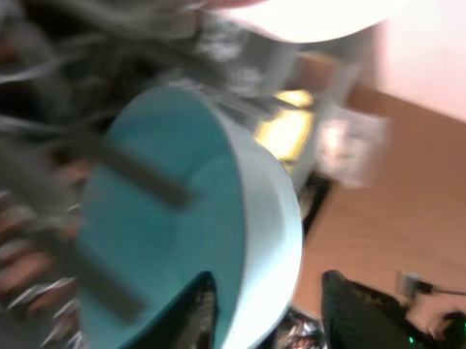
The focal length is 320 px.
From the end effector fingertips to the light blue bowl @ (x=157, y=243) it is 6.5 cm.
